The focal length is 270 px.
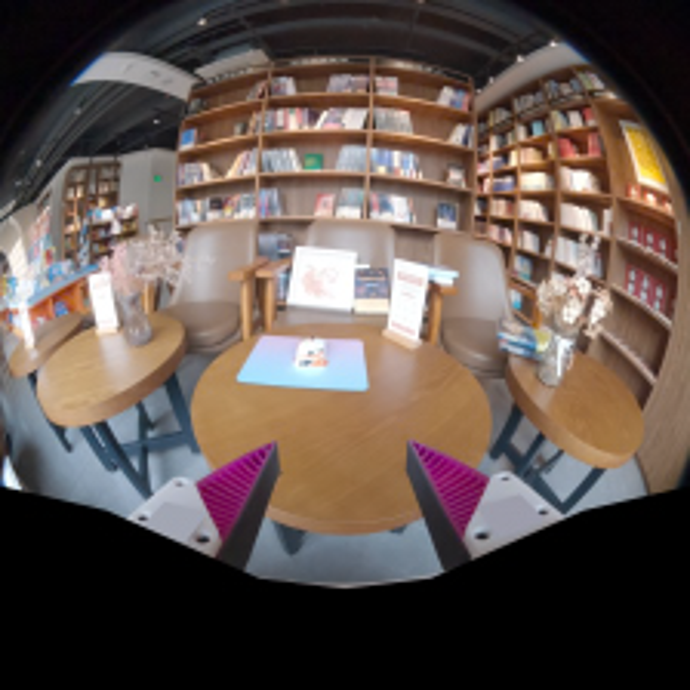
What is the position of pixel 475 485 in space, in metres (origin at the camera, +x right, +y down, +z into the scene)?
(0.056, 0.060, 0.094)

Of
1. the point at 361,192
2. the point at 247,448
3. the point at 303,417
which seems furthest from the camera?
the point at 361,192

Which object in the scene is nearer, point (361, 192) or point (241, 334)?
point (241, 334)

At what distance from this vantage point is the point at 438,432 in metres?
0.415

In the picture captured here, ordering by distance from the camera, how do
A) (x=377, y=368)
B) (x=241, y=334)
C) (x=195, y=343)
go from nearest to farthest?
(x=377, y=368) → (x=195, y=343) → (x=241, y=334)

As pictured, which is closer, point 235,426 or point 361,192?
point 235,426

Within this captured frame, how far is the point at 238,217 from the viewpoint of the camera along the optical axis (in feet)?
6.564

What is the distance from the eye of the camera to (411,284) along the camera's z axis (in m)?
0.639

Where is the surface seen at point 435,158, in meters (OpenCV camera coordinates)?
(0.788, -1.614, 1.834)

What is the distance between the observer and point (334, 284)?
1187 millimetres

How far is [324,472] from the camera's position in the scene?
0.340 m

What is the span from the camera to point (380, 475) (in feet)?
1.113

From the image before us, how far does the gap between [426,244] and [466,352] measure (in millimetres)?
1606

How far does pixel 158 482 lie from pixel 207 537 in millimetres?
1020

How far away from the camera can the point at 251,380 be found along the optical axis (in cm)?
51.0

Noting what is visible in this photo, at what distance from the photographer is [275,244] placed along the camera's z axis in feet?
6.870

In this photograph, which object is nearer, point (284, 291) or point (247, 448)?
point (247, 448)

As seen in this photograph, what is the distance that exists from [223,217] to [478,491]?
2559 millimetres

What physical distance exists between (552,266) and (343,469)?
8.646ft

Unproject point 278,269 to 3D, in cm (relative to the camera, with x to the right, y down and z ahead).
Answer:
(-26.8, -30.0, 103.6)

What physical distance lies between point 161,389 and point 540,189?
367.9cm

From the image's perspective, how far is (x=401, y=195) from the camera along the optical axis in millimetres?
2004

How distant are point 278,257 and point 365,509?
84.92 inches
